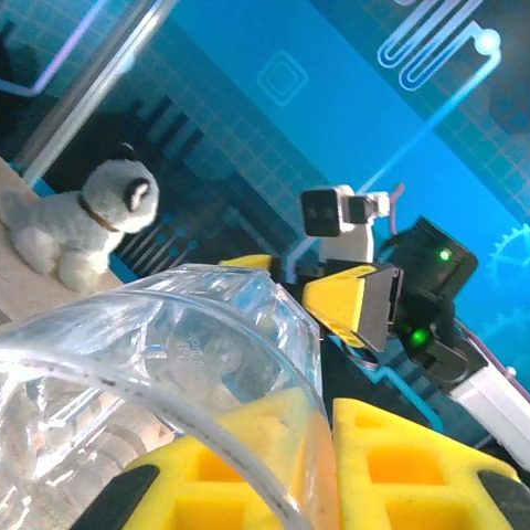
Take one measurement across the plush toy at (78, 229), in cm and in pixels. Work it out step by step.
Physical span ≈ 22.1 cm
Edge pixels: (20, 254), (158, 196)
Span in pixels = √((158 - 20)² + (254 - 196)²) = 150 px
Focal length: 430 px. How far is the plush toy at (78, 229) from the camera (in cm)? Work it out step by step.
Depth = focal length × physical span / span in pixels = 430 × 22.1 / 150 = 63.4 cm
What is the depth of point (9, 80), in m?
0.686
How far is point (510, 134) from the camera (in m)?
0.725
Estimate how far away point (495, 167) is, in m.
0.738
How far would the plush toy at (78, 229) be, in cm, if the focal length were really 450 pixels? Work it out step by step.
Depth = focal length × physical span / span in pixels = 450 × 22.1 / 150 = 66.3 cm
